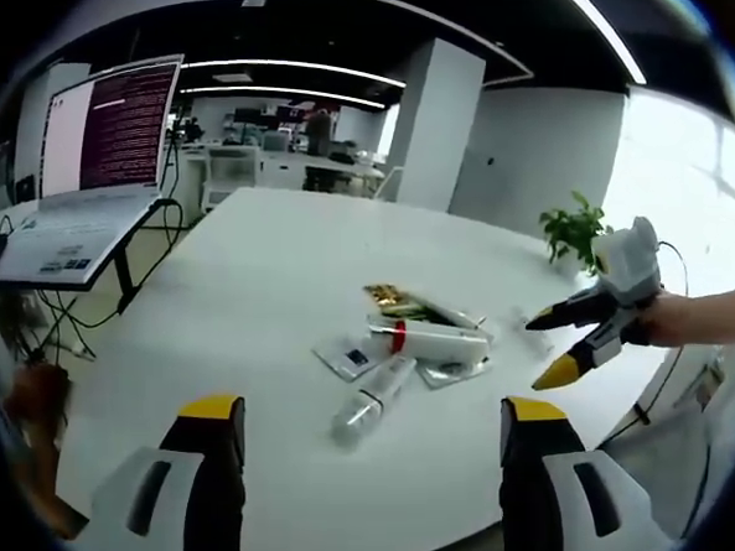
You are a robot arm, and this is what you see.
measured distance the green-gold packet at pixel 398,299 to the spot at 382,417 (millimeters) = 239
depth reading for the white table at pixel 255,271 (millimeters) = 442
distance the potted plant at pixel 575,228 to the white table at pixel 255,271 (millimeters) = 1109
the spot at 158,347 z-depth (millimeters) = 238
